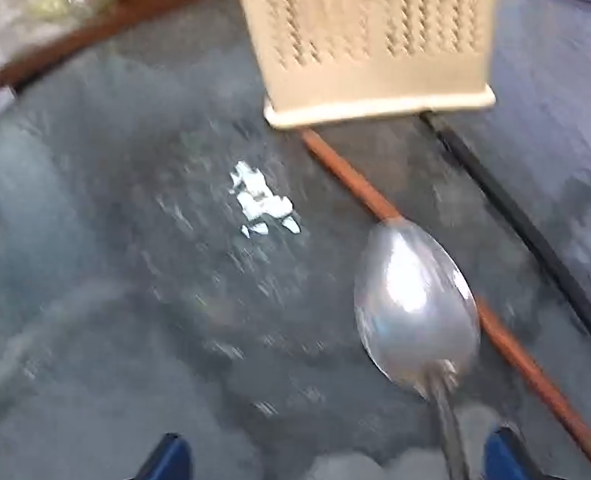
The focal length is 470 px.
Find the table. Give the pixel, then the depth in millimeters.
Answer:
[55,273], 215 millimeters

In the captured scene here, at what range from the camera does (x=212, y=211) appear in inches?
8.72

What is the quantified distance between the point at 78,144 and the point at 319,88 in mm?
193

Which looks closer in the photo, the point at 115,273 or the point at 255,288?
the point at 255,288

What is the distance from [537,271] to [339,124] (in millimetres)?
142

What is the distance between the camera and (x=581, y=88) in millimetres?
262

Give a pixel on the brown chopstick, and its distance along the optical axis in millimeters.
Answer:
(537, 371), 128 millimeters

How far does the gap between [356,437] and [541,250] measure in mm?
105

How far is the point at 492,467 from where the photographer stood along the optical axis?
92 millimetres

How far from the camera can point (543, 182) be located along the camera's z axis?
0.196 meters

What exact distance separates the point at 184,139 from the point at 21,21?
722 millimetres

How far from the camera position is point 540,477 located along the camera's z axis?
0.250 ft

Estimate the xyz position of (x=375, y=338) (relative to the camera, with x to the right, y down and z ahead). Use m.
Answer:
(0.024, 0.029, 0.135)

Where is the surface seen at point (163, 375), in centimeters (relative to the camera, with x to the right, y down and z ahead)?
(-4.9, 4.8, 15.8)

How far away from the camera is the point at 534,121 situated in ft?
0.771

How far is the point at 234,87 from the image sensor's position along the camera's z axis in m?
0.327

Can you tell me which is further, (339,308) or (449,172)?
(449,172)

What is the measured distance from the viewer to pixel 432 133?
23.7cm

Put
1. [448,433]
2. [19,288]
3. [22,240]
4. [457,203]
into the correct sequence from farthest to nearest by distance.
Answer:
1. [22,240]
2. [19,288]
3. [457,203]
4. [448,433]
